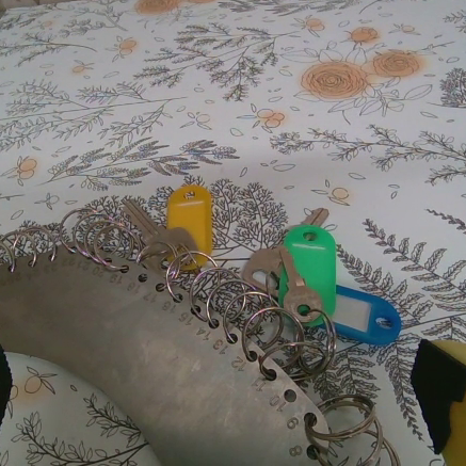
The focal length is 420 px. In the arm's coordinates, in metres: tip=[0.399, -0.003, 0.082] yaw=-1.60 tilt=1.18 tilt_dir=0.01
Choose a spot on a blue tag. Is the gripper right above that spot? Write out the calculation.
Blue tag: pixel (364, 318)
Where the gripper would land: (231, 435)
Error right in the picture ≈ 0.054 m
Error up in the picture ≈ 0.039 m
Picture right, in the arm's axes = (cos(yaw), sin(yaw)) = (cos(-1.60), sin(-1.60)) = (-0.029, -1.000)
Picture up, in the arm's axes = (-sin(yaw), cos(yaw)) = (1.000, -0.029)
Move = error right · picture right + error up · picture up = 0.054 · (-0.029, -1.000) + 0.039 · (1.000, -0.029) = (0.037, -0.055) m
Goal = tip + move = (0.399, -0.003) + (0.037, -0.055) = (0.436, -0.058) m
Distance to move = √(0.037² + (-0.055)²) = 0.066 m
Lined up (within 0.02 m)? 0.066 ≥ 0.02, so no
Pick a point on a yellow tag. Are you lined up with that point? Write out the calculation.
Yellow tag: pixel (190, 220)
Where the gripper would land: (231, 435)
Error right in the picture ≈ -0.015 m
Error up in the picture ≈ 0.093 m
Picture right, in the arm's axes = (cos(yaw), sin(yaw)) = (cos(-1.60), sin(-1.60)) = (-0.029, -1.000)
Picture up, in the arm's axes = (-sin(yaw), cos(yaw)) = (1.000, -0.029)
Move = error right · picture right + error up · picture up = -0.015 · (-0.029, -1.000) + 0.093 · (1.000, -0.029) = (0.093, 0.012) m
Goal = tip + move = (0.399, -0.003) + (0.093, 0.012) = (0.492, 0.009) m
Distance to move = √(0.093² + 0.012²) = 0.094 m
Lined up (within 0.02 m)? 0.094 ≥ 0.02, so no
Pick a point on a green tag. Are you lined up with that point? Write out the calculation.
Green tag: pixel (310, 258)
Where the gripper would land: (231, 435)
Error right in the picture ≈ 0.037 m
Error up in the picture ≈ 0.062 m
Picture right, in the arm's axes = (cos(yaw), sin(yaw)) = (cos(-1.60), sin(-1.60)) = (-0.029, -1.000)
Picture up, in the arm's axes = (-sin(yaw), cos(yaw)) = (1.000, -0.029)
Move = error right · picture right + error up · picture up = 0.037 · (-0.029, -1.000) + 0.062 · (1.000, -0.029) = (0.061, -0.039) m
Goal = tip + move = (0.399, -0.003) + (0.061, -0.039) = (0.460, -0.042) m
Distance to move = √(0.061² + (-0.039)²) = 0.072 m
Lined up (within 0.02 m)? 0.072 ≥ 0.02, so no
